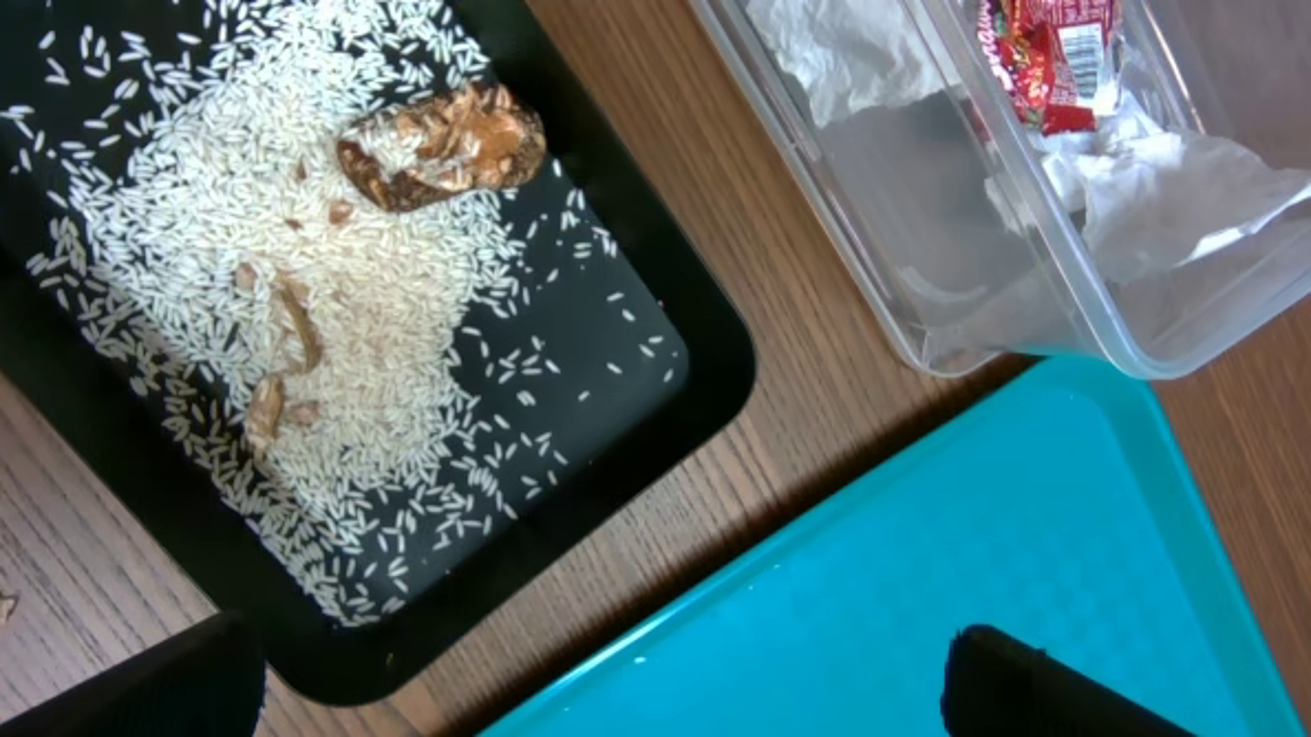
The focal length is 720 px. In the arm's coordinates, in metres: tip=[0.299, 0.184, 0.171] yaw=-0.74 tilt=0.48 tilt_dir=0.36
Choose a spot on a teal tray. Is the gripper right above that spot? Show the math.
Teal tray: pixel (1029, 528)
Where the gripper would land: (497, 475)
Offset right in the image ≈ 0.236 m
Offset up in the image ≈ -0.028 m
Image right, in the arm's axes = (cos(yaw), sin(yaw)) = (cos(-0.74), sin(-0.74)) = (0.738, -0.674)
Image up, in the arm's axes = (-sin(yaw), cos(yaw)) = (0.674, 0.738)
Move = offset right × image right + offset up × image up = 0.236 × (0.738, -0.674) + (-0.028) × (0.674, 0.738) = (0.155, -0.180) m
New position = tip + move = (0.299, 0.184) + (0.155, -0.180) = (0.454, 0.004) m
Length of the move = √(0.155² + (-0.180)²) = 0.238 m
Lined up (within 0.02 m)? 0.238 ≥ 0.02, so no
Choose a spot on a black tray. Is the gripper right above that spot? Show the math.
Black tray: pixel (347, 665)
Where the gripper would land: (497, 475)
Offset right in the image ≈ -0.051 m
Offset up in the image ≈ -0.061 m
Image right, in the arm's axes = (cos(yaw), sin(yaw)) = (cos(-0.74), sin(-0.74)) = (0.738, -0.674)
Image up, in the arm's axes = (-sin(yaw), cos(yaw)) = (0.674, 0.738)
Move = offset right × image right + offset up × image up = -0.051 × (0.738, -0.674) + (-0.061) × (0.674, 0.738) = (-0.079, -0.011) m
New position = tip + move = (0.299, 0.184) + (-0.079, -0.011) = (0.220, 0.173) m
Length of the move = √((-0.079)² + (-0.011)²) = 0.080 m
Lined up (within 0.02 m)? 0.080 ≥ 0.02, so no
